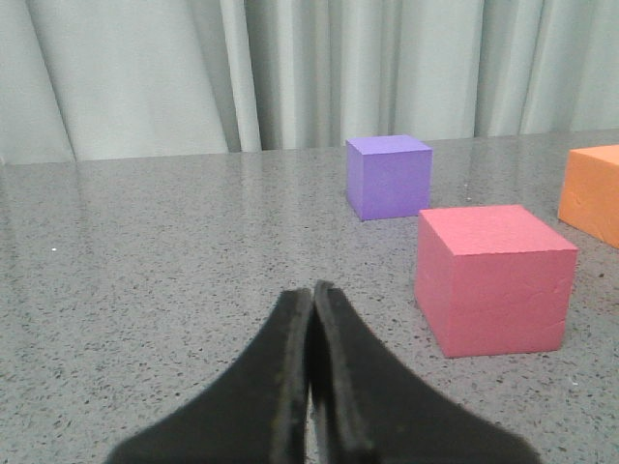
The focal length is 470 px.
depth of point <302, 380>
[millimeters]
Looks like 86 millimeters.

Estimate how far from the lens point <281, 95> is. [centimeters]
Its depth is about 64.9 centimeters.

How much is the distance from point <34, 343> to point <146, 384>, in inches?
3.2 inches

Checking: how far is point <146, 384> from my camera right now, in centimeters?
About 23.1 centimeters from the camera.

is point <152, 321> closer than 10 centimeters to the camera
Nope

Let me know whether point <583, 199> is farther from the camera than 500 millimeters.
Nope

